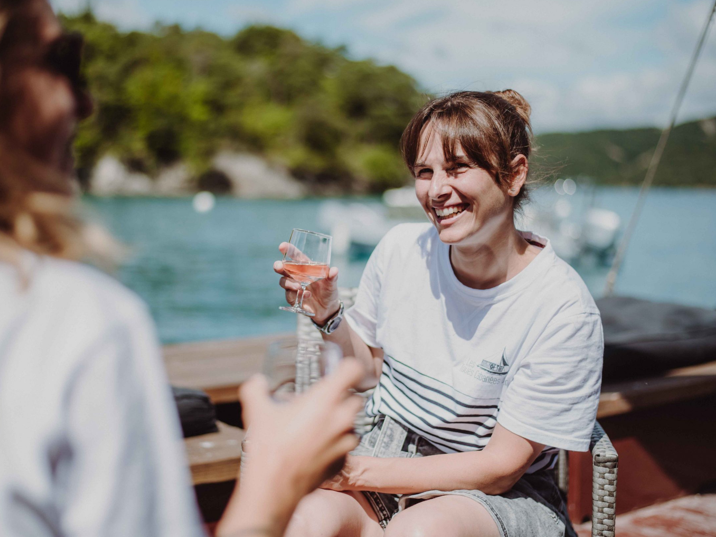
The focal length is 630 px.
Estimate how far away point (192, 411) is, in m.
2.60
